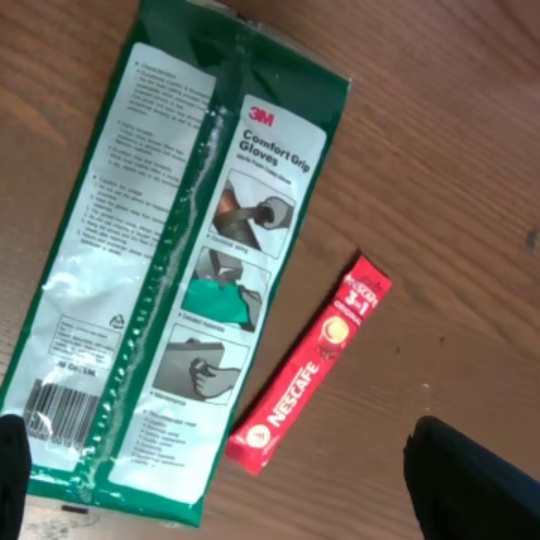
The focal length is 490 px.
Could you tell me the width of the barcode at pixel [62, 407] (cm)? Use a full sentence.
A gripper closing on the barcode at pixel [62, 407] needs an opening of about 3.7 centimetres.
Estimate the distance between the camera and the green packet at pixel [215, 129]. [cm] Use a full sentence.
The camera sees the green packet at pixel [215, 129] at a depth of 28.1 centimetres.
